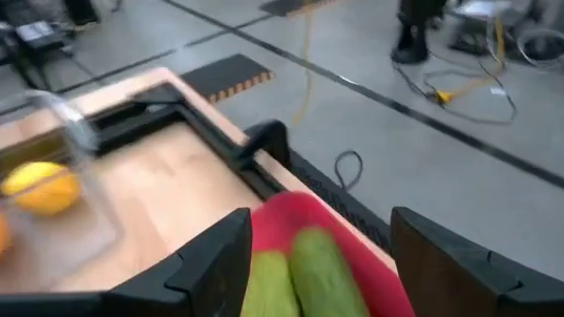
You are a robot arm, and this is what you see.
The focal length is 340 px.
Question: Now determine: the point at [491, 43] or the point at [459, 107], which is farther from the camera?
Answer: the point at [491, 43]

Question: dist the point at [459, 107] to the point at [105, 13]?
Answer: 3.2 metres

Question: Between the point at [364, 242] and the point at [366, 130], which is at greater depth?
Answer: the point at [366, 130]

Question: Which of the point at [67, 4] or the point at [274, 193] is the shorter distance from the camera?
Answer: the point at [274, 193]

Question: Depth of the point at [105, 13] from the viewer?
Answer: 3.3 metres

